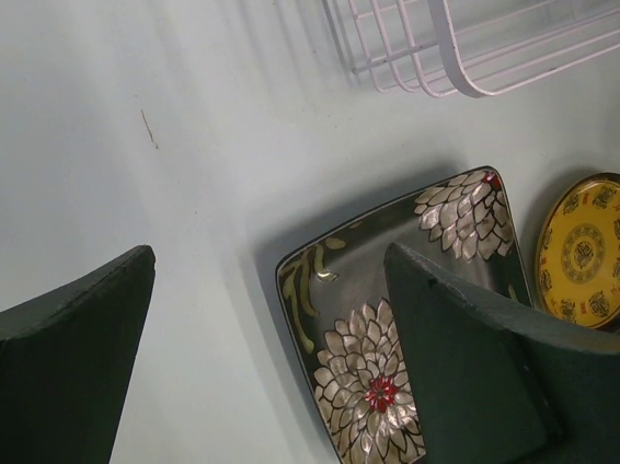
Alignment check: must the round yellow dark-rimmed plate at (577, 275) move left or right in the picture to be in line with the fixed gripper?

Left.

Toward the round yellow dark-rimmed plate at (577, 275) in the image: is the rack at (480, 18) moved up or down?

Down.

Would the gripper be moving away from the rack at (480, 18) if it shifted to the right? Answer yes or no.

No.

